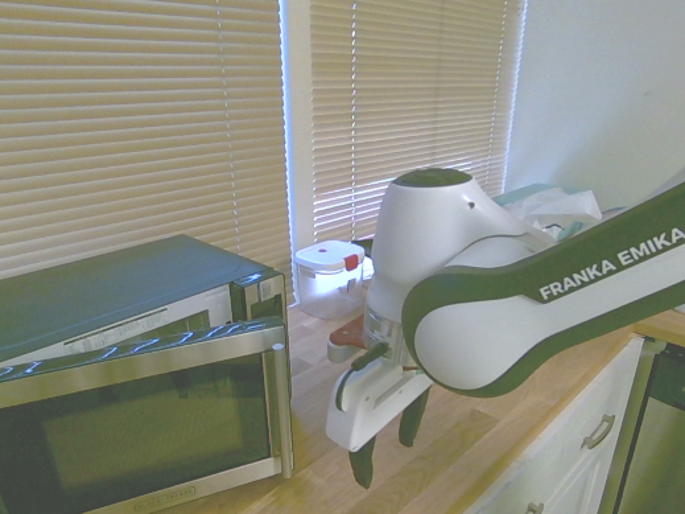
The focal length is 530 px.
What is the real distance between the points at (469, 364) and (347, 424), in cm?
17.2
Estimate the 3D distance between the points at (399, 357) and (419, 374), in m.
0.069
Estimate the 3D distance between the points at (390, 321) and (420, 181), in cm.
13.0
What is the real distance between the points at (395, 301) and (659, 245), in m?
0.228
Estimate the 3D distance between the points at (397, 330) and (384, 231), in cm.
9.3
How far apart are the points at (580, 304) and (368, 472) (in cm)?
33.4
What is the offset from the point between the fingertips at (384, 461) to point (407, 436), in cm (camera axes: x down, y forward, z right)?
-2.5, 1.8, 2.9
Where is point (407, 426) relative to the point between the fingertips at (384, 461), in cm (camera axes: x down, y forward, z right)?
-4.0, 1.2, 2.8
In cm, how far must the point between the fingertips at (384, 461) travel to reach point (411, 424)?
5.4
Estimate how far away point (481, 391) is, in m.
0.370
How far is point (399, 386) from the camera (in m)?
0.539
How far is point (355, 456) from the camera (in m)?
0.574
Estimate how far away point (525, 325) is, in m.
0.340
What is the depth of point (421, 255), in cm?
44.9
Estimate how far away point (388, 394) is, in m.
0.526
